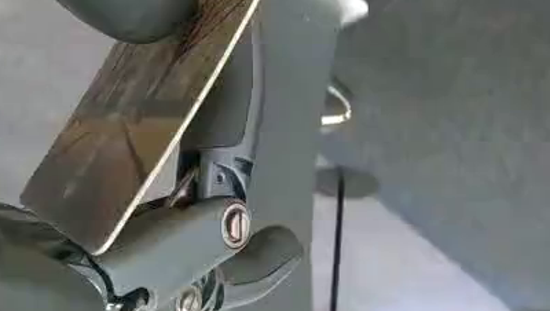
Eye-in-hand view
**What's the z-distance of point 300,180 from the camera in m? Leave out the unit.**
1.25

**How far from the camera would you say point 393,259 is in m? Leave out the unit.**
3.13

**If I drew a straight line from point 393,259 to point 297,164, how long would it be in m? Leave out the unit.**
2.01

**What's the z-distance of point 297,164 from the camera in m? Leave out the unit.**
1.25

**Compared with point 264,185, is point 428,256 farther from the camera? True or false?**
True.

